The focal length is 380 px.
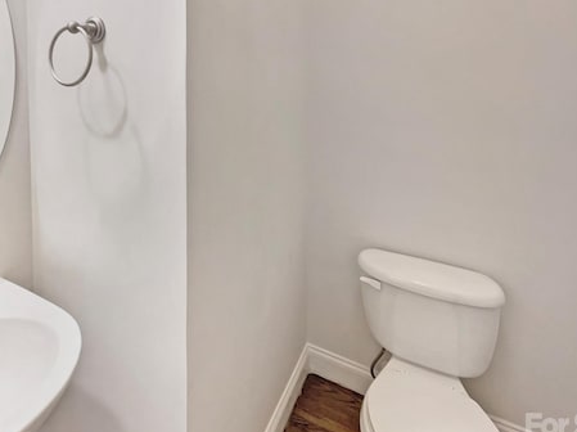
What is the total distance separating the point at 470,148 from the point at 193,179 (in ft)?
3.62

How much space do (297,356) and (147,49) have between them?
5.04 ft

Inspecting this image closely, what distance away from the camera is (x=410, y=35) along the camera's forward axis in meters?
1.45

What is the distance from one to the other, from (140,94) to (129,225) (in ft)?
1.04

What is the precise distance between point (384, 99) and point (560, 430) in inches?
55.0

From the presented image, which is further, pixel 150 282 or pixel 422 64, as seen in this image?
pixel 422 64

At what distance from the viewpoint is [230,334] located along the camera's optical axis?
44.3 inches

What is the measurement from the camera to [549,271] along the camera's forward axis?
1.48 meters

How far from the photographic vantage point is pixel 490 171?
1463 mm

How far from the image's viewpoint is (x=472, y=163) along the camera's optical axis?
58.2 inches

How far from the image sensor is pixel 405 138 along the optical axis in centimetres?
155

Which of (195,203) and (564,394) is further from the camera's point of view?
(564,394)

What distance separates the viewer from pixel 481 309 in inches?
55.8

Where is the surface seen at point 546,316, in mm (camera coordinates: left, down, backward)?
(-912, 351, -1517)

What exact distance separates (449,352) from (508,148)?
2.47 feet

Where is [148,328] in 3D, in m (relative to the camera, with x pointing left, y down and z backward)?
(0.35, 0.28, -0.94)

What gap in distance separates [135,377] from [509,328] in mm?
1357

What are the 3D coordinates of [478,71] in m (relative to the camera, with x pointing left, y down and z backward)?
(-0.67, -0.52, -1.40)

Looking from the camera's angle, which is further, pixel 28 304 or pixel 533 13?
pixel 533 13

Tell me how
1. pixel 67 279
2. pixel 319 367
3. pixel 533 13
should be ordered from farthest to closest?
pixel 319 367 > pixel 533 13 > pixel 67 279

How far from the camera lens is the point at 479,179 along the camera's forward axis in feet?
4.87

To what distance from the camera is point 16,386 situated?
0.89m

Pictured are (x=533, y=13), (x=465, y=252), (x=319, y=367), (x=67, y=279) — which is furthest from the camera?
(x=319, y=367)
